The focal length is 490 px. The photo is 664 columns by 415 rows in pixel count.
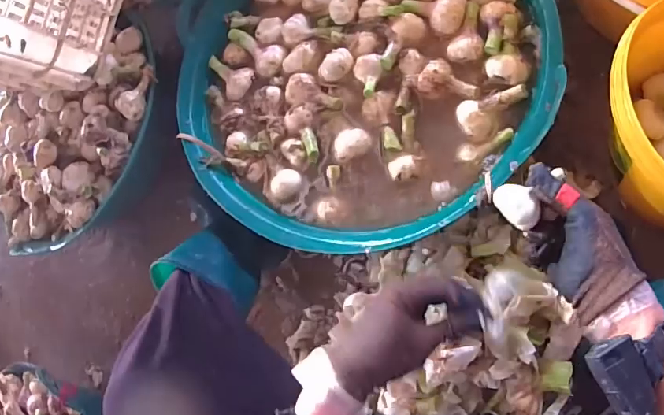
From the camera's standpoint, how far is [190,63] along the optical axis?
2.389 ft

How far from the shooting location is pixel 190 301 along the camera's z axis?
1.763 ft

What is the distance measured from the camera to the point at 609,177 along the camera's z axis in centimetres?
62.6

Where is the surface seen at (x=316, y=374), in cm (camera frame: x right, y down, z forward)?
(-1.4, 12.8, 36.1)

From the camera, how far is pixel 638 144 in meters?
0.409

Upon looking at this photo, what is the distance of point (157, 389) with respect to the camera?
1.416 ft

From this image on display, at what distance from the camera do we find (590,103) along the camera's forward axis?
0.664 meters

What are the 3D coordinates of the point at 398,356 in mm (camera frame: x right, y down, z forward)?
(49, 112, 352)

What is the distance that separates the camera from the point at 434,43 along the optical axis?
639mm

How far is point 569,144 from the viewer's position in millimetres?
670

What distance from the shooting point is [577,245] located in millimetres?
343
